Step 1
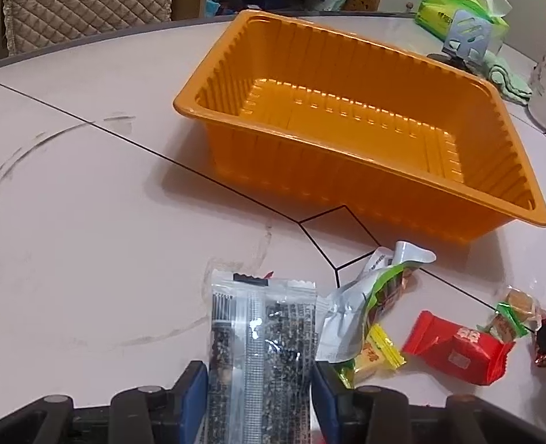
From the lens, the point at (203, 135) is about 35.4cm away.
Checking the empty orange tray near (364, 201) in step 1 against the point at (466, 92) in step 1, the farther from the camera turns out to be the point at (466, 92) in step 1.
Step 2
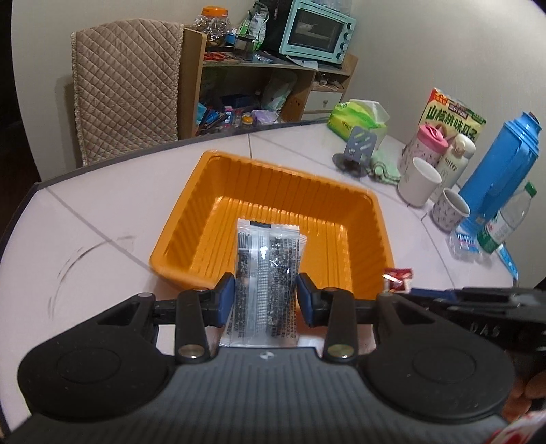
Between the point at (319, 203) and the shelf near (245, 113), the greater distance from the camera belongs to the shelf near (245, 113).
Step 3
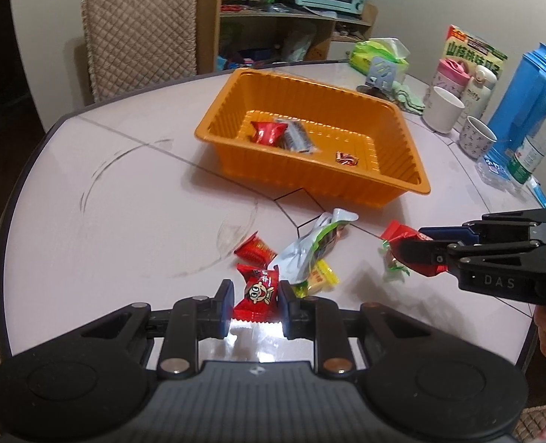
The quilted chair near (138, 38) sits 77.1cm from the camera.
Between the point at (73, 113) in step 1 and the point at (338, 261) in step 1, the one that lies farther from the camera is the point at (73, 113) in step 1.
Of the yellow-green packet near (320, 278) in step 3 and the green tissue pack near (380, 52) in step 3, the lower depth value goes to the yellow-green packet.
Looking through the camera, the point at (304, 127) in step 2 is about 65.0cm away.
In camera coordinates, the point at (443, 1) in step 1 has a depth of 63.9cm.
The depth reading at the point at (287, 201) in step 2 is 39.4cm.
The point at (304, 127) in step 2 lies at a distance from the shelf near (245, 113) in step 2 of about 64.3cm.
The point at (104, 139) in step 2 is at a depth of 83.6cm.
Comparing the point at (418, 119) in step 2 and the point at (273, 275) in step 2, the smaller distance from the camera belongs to the point at (273, 275) in step 2.
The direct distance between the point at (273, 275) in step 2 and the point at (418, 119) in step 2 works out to 129.2cm.
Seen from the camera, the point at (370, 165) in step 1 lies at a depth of 26.0cm.
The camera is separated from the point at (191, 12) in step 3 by 80.1cm.
